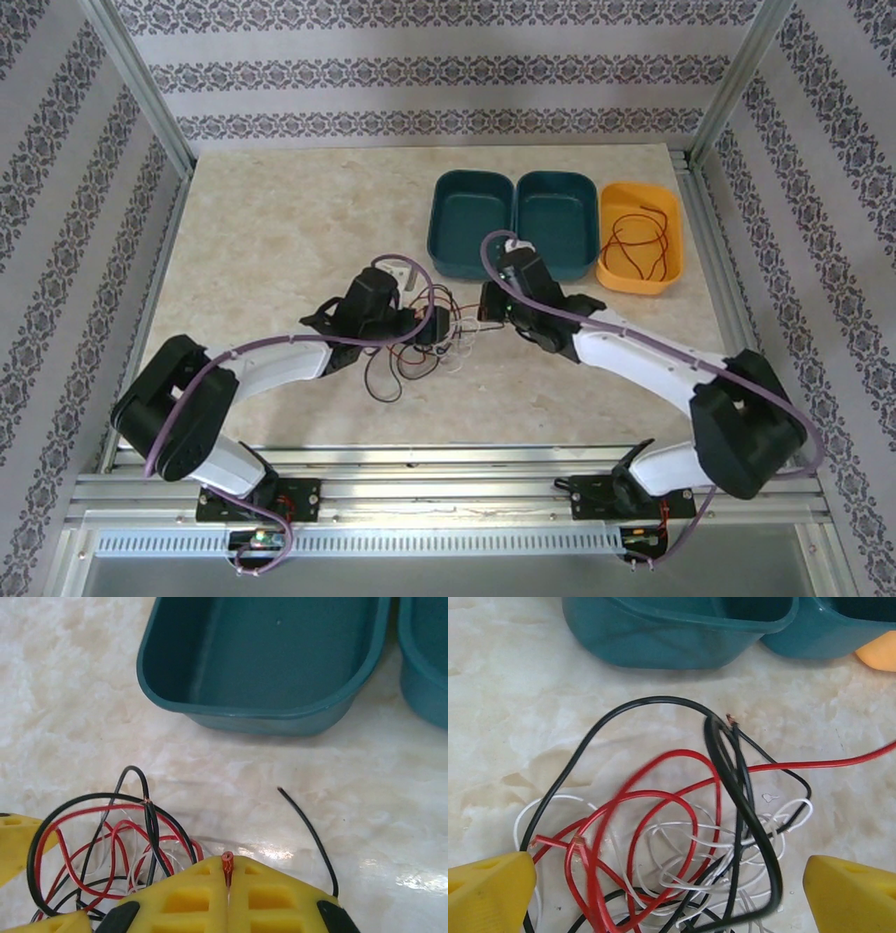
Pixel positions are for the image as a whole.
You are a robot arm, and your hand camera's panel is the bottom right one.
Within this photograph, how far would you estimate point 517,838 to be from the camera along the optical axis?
141 millimetres

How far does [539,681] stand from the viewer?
0.169 m

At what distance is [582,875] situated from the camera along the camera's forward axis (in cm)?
14.8

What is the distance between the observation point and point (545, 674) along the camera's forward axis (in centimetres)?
17.2

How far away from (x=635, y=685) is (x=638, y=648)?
0.034m

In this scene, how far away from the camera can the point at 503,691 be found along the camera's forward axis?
159 millimetres

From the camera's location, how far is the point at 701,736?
0.677ft

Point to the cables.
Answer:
(693,839)

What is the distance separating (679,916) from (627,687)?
5.89 inches

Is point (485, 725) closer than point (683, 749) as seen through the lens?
Yes

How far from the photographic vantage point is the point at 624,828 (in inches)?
6.47

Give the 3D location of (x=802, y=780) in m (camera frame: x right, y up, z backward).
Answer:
(0.114, -0.011, -0.232)

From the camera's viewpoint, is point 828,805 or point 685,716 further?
point 828,805

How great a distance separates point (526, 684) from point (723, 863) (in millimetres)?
167

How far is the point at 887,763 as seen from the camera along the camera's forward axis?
29.5 cm

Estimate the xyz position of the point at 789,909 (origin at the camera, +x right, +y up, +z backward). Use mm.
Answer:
(86, -101, -193)

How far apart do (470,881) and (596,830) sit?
0.285 feet
